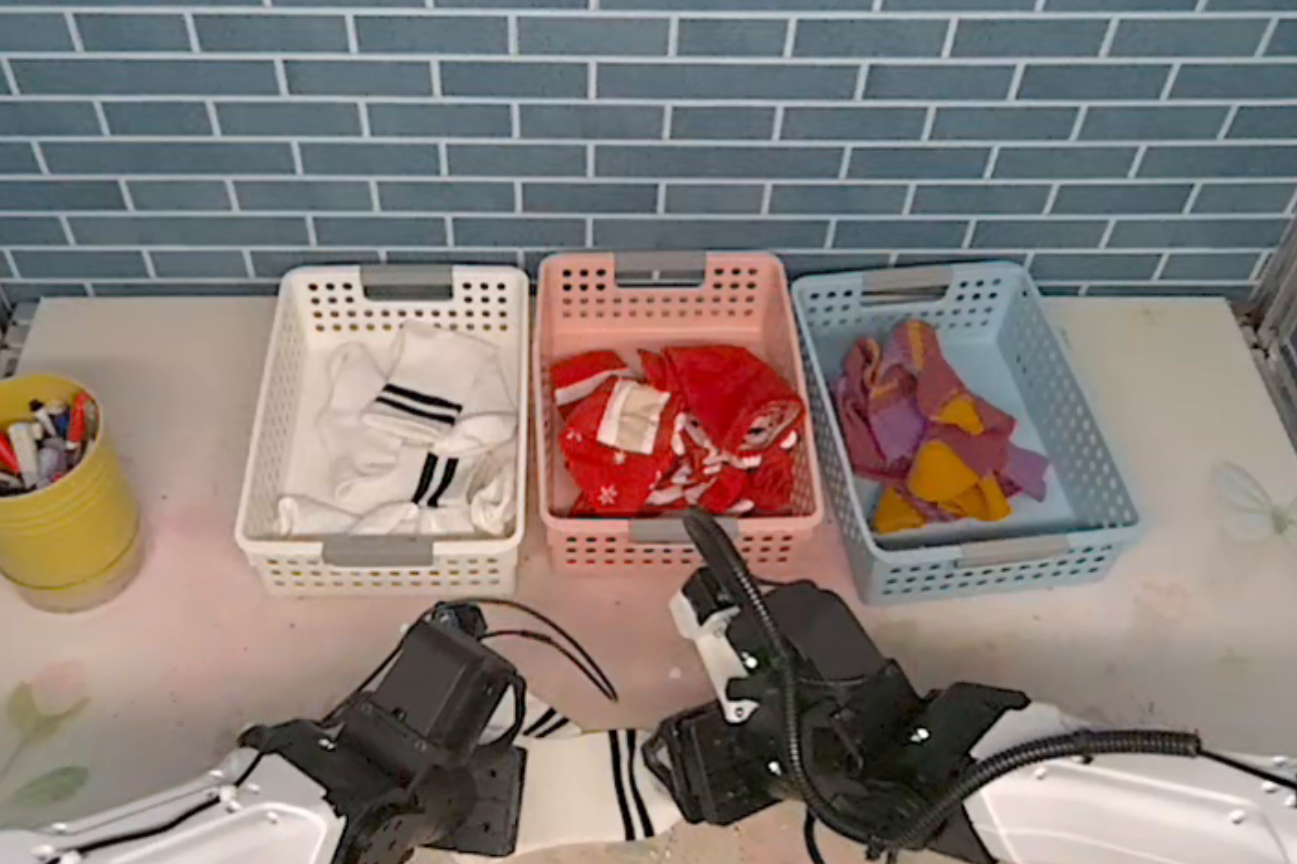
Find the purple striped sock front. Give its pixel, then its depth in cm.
(932, 452), 104.5 cm
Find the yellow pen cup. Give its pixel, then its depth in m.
(24, 457), 0.964 m
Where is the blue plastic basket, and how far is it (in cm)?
(987, 321), 119.7 cm
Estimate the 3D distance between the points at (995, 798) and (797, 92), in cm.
64.9
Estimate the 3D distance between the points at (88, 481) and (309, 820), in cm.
42.2
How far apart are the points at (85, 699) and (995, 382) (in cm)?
79.0
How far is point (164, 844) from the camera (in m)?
0.538
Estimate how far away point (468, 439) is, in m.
1.118
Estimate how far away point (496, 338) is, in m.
1.189
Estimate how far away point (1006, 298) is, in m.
1.179
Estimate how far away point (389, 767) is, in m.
0.702
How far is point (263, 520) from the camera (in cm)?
104.7
